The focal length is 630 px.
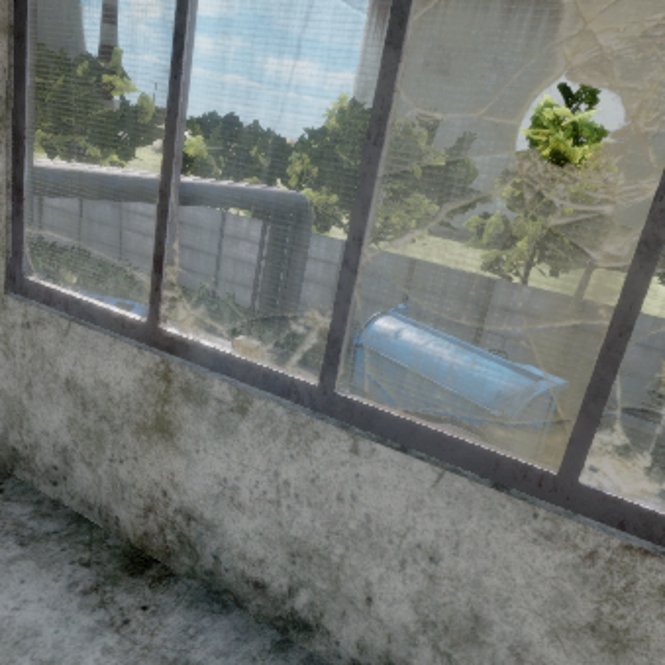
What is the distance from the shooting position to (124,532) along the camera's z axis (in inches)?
93.8

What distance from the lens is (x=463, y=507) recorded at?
1687 millimetres

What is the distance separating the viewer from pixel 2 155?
2.42 meters

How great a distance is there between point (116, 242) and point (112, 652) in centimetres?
3017

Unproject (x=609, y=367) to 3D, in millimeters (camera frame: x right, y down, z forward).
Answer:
(647, 90, 1501)

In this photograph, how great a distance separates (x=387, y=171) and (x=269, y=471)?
2457 centimetres

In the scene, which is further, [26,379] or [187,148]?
[187,148]

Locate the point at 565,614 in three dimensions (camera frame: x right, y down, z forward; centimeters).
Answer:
(60, 74, 159)

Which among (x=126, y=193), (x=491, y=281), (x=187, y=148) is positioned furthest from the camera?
(x=187, y=148)

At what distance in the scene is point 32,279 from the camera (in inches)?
98.1

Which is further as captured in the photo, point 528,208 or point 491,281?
point 528,208

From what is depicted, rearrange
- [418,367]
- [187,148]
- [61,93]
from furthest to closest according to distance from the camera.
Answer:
[187,148] > [61,93] > [418,367]

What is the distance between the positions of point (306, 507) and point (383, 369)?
567 inches

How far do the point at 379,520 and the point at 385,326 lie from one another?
1515cm

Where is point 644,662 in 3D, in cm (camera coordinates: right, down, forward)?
(77, 82, 151)

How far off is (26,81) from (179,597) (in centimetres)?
194

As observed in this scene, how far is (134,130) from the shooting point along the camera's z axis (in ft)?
104

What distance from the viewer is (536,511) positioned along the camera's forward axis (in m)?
1.59

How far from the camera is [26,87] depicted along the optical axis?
92.1 inches

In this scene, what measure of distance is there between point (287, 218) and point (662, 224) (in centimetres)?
1871

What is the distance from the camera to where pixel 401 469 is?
1766 millimetres

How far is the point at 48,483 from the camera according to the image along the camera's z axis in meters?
2.58

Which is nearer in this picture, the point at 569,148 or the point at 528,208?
the point at 569,148
